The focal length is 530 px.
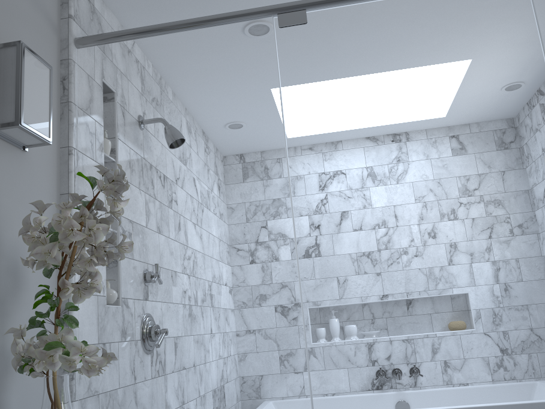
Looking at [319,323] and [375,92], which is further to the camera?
[375,92]

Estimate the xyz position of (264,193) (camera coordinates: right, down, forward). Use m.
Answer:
(-0.10, -0.14, 6.74)

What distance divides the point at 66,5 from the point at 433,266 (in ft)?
15.6

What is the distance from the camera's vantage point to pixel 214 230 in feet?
20.5

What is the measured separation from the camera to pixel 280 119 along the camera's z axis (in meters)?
6.61

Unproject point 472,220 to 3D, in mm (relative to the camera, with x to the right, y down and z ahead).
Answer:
(2217, 180, 5928)

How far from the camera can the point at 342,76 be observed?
620 centimetres

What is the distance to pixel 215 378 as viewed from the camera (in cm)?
516

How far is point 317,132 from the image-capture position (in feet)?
22.2

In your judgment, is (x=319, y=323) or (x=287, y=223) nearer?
(x=319, y=323)

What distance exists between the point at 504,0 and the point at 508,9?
0.34 ft

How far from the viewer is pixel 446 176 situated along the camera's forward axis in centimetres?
627

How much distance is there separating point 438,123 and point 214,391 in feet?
13.4

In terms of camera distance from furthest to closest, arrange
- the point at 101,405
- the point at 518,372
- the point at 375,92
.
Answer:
the point at 375,92, the point at 518,372, the point at 101,405

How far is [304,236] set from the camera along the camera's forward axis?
6.30 metres

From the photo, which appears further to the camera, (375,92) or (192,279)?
(375,92)

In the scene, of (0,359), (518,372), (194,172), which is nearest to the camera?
(0,359)

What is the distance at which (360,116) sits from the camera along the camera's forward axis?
22.1ft

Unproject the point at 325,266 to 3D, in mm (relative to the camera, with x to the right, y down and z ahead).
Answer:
(601, 699, 6032)

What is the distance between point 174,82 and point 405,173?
3.01m

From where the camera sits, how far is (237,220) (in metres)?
6.65

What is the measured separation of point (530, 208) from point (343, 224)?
2.05m

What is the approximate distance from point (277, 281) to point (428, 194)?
2022mm
